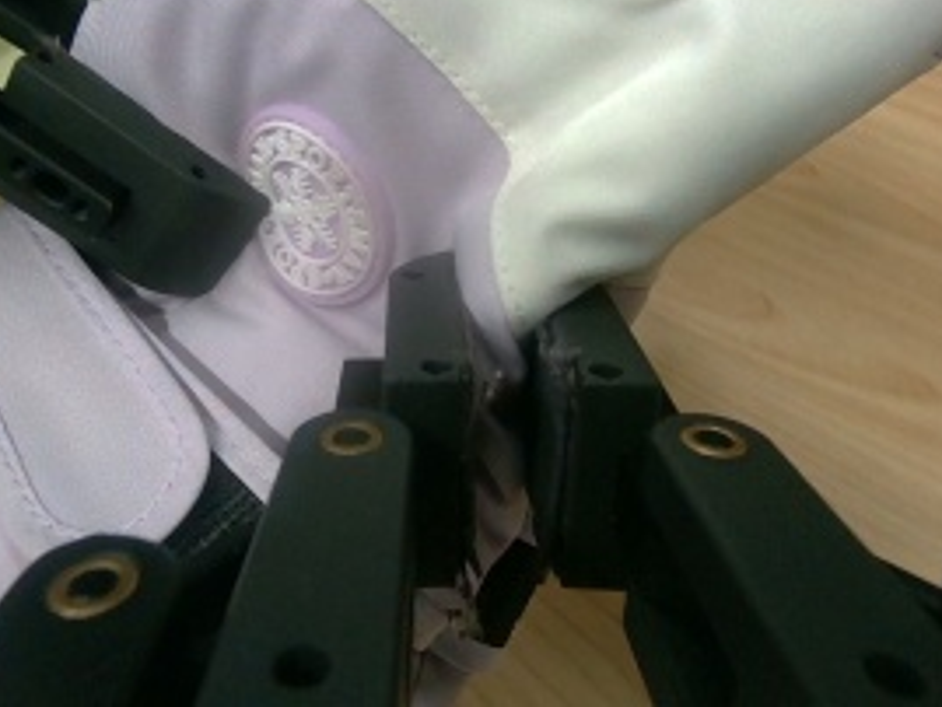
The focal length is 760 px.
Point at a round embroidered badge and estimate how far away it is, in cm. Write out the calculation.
Position in the image: (316, 232)
Endpoints: (298, 125), (333, 303)
Apparent span = √((333 - 298)² + (303 - 125)²) = 181 px
Physical span ≈ 2.5 cm
Distance from the camera = focal length · physical span / apparent span = 760 · 2.5 / 181 = 10.5 cm
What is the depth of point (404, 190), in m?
0.099
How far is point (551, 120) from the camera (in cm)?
8.9
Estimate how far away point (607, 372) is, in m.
0.079
